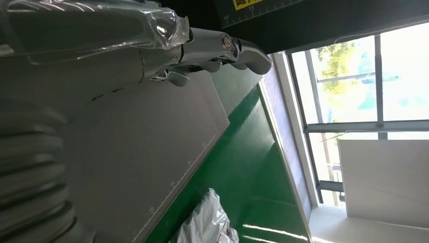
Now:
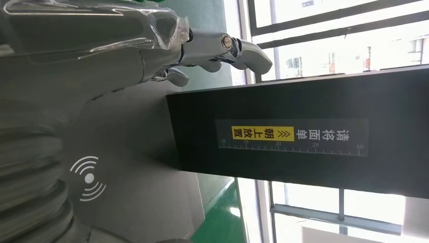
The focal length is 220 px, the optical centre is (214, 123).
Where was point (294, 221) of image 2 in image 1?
[329, 137]
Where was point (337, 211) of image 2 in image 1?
[376, 119]
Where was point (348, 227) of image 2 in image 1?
[388, 132]
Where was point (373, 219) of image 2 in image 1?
[417, 120]
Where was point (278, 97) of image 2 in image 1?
out of view
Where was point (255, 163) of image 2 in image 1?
[266, 33]
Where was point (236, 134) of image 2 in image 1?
[238, 3]
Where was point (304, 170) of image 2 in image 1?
[326, 18]
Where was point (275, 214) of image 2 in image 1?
[310, 133]
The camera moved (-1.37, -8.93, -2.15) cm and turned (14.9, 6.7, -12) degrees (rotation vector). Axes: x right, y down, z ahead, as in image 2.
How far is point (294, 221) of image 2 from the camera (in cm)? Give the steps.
In image 1: (329, 137)
Lens distortion: small
Corrected for the turn = (329, 137) rotated by (-14.9, -6.7, 12) degrees = (293, 216)
Disparity in y = 216 - 221 = -5 px, too small to triangulate
Depth ≈ 307.1 cm
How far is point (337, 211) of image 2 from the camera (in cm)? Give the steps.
In image 1: (376, 119)
Lens distortion: small
Corrected for the turn = (376, 119) rotated by (-14.9, -6.7, 12) degrees = (337, 206)
Disparity in y = 206 - 211 = -5 px, too small to triangulate
Depth ≈ 284.7 cm
